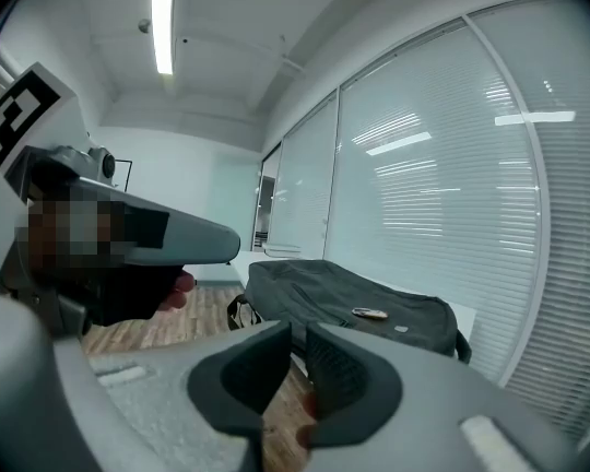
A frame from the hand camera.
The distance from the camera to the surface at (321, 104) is one hundred forty-two centimetres.
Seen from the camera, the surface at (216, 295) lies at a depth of two hundred thirty-nine centimetres.
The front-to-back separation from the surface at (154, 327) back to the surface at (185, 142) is one hundred thirteen centimetres.
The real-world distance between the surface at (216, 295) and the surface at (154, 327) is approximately one hundred fourteen centimetres.
